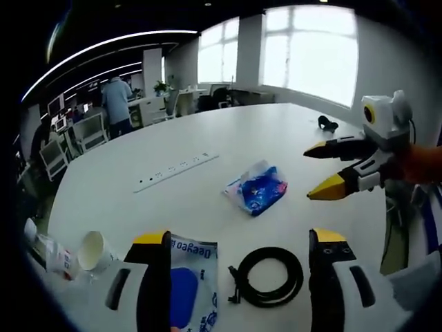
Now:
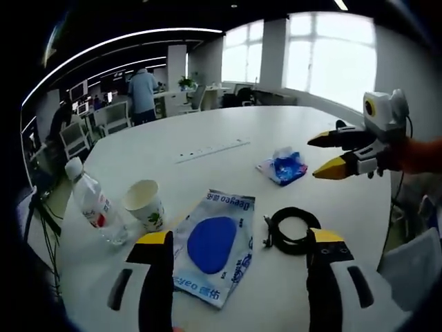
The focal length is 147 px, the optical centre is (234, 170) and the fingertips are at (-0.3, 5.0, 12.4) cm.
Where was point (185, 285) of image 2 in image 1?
out of view
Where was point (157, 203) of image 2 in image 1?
[107, 259]
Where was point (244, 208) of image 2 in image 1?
[205, 256]
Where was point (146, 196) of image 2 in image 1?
[95, 253]
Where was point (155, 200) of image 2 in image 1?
[104, 256]
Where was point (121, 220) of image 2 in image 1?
[84, 273]
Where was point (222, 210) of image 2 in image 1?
[179, 259]
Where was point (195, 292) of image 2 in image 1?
out of view
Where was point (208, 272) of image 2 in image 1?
[174, 326]
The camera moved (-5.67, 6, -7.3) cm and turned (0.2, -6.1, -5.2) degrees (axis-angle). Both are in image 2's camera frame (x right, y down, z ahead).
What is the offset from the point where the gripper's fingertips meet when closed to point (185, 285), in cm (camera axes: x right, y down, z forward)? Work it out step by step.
Match in image 1: out of view, so can't triangulate
Estimated depth: about 14.5 cm
Right of the camera: about -6.6 cm
Down from the camera: about 15.5 cm
Offset = (right, down, depth) - fingertips = (-6.6, 15.5, 14.5) - (-0.3, 5.0, 12.4) = (-6.3, 10.5, 2.1) cm
Between the fingers? no
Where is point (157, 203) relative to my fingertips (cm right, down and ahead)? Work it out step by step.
Match in image 1: (107, 259)
Lens distortion: too large to triangulate
Estimated depth: about 21.0 cm
Right of the camera: about -12.6 cm
Down from the camera: about 5.4 cm
Offset = (right, down, depth) - fingertips = (-12.6, 5.4, 21.0) - (-0.3, 5.0, 12.4) = (-12.3, 0.4, 8.6) cm
Between the fingers? no
